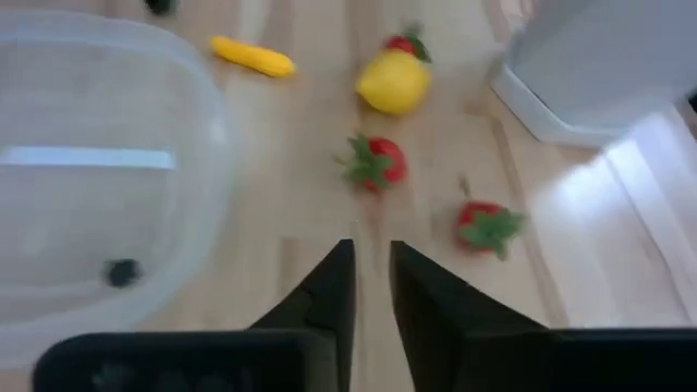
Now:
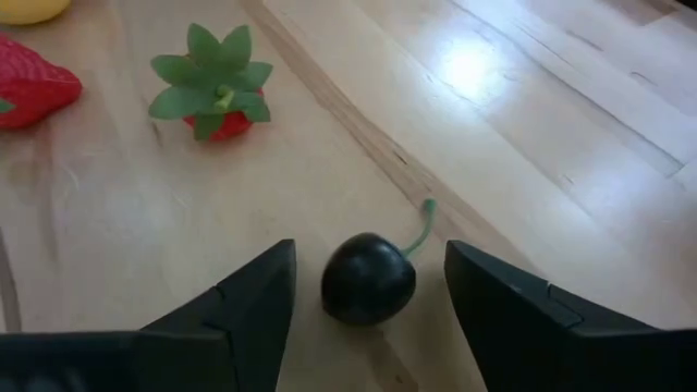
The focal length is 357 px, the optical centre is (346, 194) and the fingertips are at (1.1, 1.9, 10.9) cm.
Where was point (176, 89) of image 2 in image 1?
[474, 226]
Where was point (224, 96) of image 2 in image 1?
[492, 237]
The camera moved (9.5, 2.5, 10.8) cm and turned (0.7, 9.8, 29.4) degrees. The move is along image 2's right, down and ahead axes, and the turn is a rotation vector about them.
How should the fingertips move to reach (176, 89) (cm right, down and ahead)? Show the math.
In image 1: (474, 226)
Lens distortion: small
Without the rotation = (474, 226) rotated by (-0.7, -9.8, -29.4) degrees = (411, 180)
Shift in x = 411 - 176 = 235 px
Pixels from centre = 411 - 346 = 65 px
Depth = (focal length * move right - pixels from centre * move ahead) / shift = (357 * 9.5 - 65 * 10.8) / 235 = (3391.5 - 702) / 235 = 2689.5 / 235 = 11.4 cm
Right of the camera = (x - centre x) * depth / focal length = (176 - 346) * 11.4 / 357 = -5.4 cm
Down from the camera = (y - centre y) * depth / focal length = (89 - 194) * 11.4 / 357 = -3.4 cm
Offset = (right, down, depth) - fingertips = (-5.4, -3.4, 11.4) - (1.1, 1.9, 10.9) = (-6.5, -5.3, 0.5) cm
Between the fingers? no
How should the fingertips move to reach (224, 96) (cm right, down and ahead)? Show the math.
In image 1: (492, 237)
Lens distortion: small
Without the rotation = (492, 237) rotated by (-0.7, -9.8, -29.4) degrees = (430, 181)
Shift in x = 430 - 224 = 206 px
Pixels from centre = 430 - 346 = 84 px
Depth = (focal length * move right - pixels from centre * move ahead) / shift = (357 * 9.5 - 84 * 10.8) / 206 = (3391.5 - 907.2) / 206 = 2484.3 / 206 = 12.1 cm
Right of the camera = (x - centre x) * depth / focal length = (224 - 346) * 12.1 / 357 = -4.1 cm
Down from the camera = (y - centre y) * depth / focal length = (96 - 194) * 12.1 / 357 = -3.3 cm
Offset = (right, down, depth) - fingertips = (-4.1, -3.3, 12.1) - (1.1, 1.9, 10.9) = (-5.2, -5.2, 1.2) cm
Between the fingers? no
